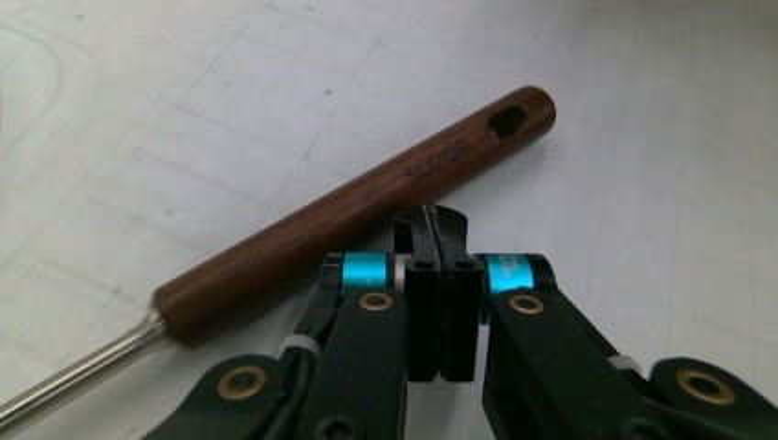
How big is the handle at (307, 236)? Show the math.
Physical size ≈ 12.7 cm
Opposite edges: (162, 317), (553, 101)
Apparent size = √((553 - 162)² + (317 - 101)²) = 447 px
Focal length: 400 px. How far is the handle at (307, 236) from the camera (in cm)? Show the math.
Depth = focal length · physical size / apparent size = 400 · 12.7 / 447 = 11.4 cm
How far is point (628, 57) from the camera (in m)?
0.162
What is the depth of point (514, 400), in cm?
6.2
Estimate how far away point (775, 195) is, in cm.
13.8
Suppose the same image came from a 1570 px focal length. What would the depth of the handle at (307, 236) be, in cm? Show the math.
Depth = focal length · physical size / apparent size = 1570 · 12.7 / 447 = 44.6 cm
